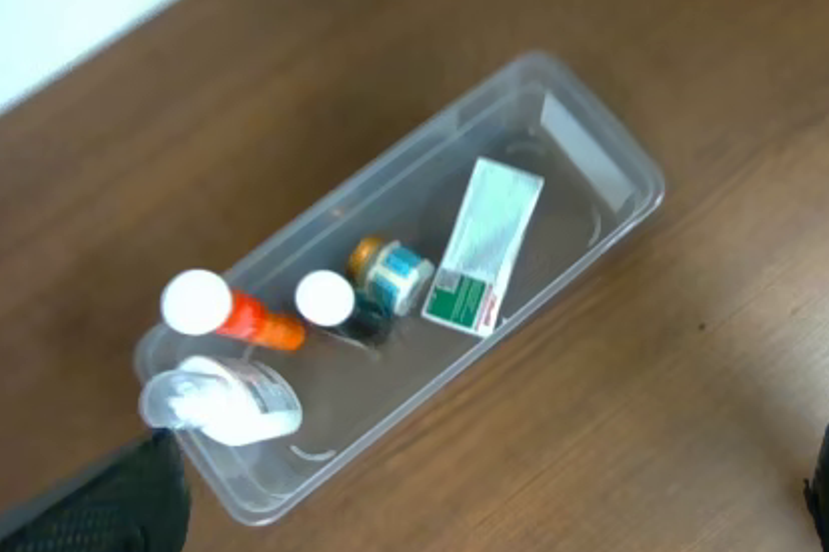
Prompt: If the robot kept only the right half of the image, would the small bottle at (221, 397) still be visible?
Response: no

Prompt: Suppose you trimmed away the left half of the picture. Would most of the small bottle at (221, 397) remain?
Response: no

